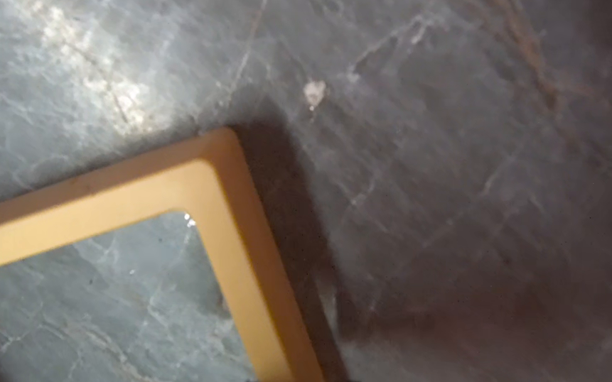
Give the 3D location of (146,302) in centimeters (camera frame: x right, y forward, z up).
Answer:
(-3.7, 11.1, -2.3)

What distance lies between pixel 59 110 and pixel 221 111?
3.4 centimetres

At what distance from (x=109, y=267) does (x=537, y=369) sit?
0.099 metres

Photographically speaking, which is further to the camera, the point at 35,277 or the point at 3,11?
the point at 35,277

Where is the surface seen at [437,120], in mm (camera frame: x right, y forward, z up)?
(25, 94, 13)

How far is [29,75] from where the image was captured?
93mm

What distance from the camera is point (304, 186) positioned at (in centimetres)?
9.9

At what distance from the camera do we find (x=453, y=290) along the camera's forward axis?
107 mm

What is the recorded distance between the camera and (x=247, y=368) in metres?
0.116

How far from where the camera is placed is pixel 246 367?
0.116 m

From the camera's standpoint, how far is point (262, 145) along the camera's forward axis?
9.6cm

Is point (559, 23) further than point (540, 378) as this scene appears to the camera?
No

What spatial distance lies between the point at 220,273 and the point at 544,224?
6.6 cm

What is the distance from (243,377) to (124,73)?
7.1 cm

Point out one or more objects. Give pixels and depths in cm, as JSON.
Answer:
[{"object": "tan brooch box", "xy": [57, 224], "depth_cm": 8.2}]

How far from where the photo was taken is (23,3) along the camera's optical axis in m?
0.088

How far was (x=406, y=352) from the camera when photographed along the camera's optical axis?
113 mm
